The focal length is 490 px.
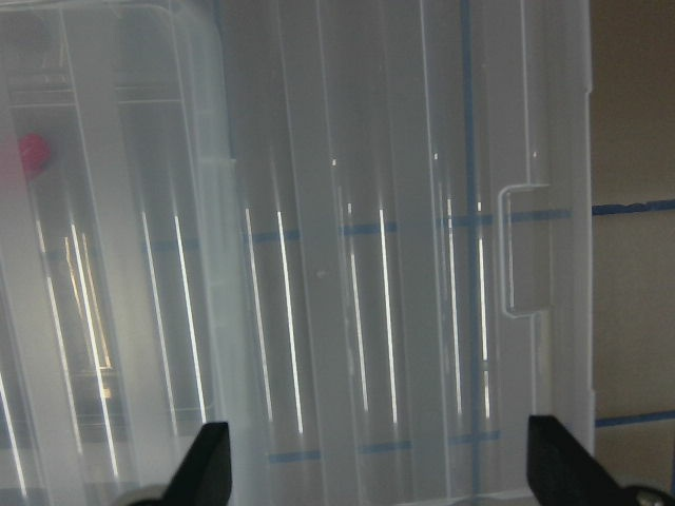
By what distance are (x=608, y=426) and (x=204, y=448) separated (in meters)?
0.558

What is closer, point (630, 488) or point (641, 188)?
point (630, 488)

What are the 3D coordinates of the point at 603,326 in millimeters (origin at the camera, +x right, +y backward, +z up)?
(285, -529, -79)

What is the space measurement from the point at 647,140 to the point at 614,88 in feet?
0.213

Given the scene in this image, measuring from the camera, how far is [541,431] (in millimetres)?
134

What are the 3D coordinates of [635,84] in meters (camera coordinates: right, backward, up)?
(0.296, -0.488, 0.168)

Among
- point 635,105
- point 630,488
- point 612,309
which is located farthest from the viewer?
point 612,309

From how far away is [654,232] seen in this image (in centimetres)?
51.5

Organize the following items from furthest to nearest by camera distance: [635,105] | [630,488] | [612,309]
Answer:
[612,309] > [635,105] > [630,488]

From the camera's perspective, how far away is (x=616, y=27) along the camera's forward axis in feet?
1.568

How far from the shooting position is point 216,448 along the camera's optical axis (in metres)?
0.130

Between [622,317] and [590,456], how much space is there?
47.7 cm

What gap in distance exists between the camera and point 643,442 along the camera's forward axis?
0.556 metres

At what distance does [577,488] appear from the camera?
11.4cm

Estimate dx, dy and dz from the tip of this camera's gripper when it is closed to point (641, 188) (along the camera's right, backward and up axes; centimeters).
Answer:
(30.1, -34.6, 12.5)

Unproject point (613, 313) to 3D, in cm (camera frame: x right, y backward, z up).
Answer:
(29.4, -52.7, -6.5)

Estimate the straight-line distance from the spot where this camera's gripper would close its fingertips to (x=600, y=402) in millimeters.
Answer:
486

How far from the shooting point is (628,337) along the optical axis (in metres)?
0.533

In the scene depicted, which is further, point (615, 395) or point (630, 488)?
point (615, 395)

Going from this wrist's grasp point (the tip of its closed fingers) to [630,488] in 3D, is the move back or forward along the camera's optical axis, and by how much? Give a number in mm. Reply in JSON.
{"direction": "back", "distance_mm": 54}

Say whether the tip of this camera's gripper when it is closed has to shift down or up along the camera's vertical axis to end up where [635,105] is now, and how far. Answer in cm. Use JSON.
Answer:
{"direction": "up", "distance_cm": 20.6}

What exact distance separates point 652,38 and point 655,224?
0.186 m

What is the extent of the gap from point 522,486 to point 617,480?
0.951ft

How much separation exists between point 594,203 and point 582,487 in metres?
0.457

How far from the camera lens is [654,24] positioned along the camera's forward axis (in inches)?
18.90

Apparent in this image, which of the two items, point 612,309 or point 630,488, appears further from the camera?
point 612,309

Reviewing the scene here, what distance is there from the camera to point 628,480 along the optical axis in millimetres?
561
